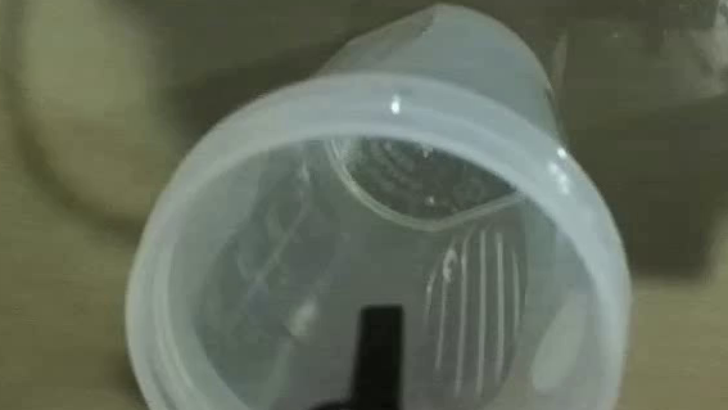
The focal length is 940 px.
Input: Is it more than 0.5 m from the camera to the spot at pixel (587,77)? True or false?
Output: false
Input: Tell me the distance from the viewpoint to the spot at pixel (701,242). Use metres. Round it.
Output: Roughly 0.28 m.
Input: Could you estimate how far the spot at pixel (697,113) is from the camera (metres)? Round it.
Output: The depth is 0.27 m.
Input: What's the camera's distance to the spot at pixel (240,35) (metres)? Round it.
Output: It's 0.28 m away.
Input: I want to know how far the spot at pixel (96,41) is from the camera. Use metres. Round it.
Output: The depth is 0.29 m.
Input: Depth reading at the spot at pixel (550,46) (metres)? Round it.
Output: The camera is 0.27 m from the spot at pixel (550,46).
